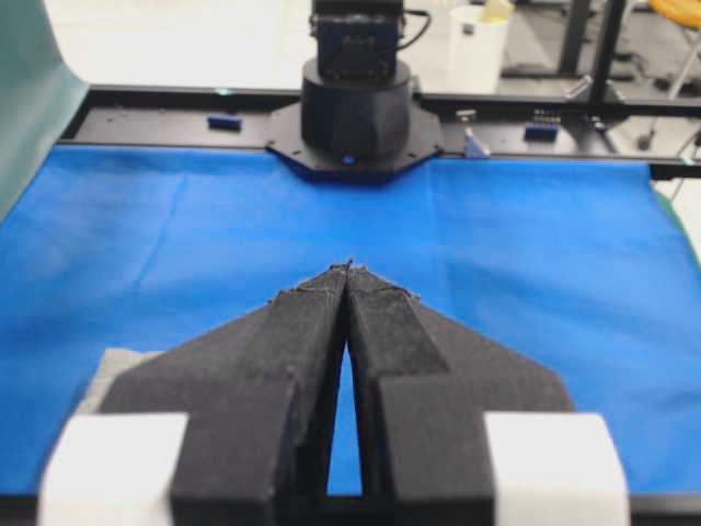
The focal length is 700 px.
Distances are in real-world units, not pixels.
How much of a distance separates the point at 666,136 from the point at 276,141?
55.4 centimetres

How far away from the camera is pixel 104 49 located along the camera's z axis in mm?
3356

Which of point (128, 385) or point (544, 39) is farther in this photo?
point (544, 39)

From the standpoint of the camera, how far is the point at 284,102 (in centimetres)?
91.8

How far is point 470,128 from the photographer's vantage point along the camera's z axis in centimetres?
88.1

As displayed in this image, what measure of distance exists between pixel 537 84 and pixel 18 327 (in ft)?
10.03

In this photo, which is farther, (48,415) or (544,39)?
(544,39)

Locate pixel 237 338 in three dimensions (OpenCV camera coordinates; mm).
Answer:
(-16, 13, 110)

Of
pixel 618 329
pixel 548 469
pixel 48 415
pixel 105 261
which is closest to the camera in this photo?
pixel 548 469

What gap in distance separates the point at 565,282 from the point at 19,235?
0.51 meters

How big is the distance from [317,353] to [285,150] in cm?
67.5

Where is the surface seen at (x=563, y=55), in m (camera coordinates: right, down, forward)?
(1.081, -0.975, 3.340)

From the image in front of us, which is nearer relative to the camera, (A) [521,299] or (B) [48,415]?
(B) [48,415]

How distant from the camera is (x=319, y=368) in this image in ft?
0.39

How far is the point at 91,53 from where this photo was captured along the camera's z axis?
10.903 feet

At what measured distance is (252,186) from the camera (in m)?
0.74

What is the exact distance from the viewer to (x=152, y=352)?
1.741ft

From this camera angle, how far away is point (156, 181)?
2.470 feet

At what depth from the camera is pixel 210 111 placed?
0.92 meters

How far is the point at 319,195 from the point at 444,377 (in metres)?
0.65

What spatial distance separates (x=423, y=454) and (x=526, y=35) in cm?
399.0

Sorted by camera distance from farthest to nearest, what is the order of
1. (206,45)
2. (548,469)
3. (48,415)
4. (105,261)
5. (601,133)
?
(206,45) → (601,133) → (105,261) → (48,415) → (548,469)

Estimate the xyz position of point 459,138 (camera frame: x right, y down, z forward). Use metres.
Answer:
(0.148, -0.146, 0.852)
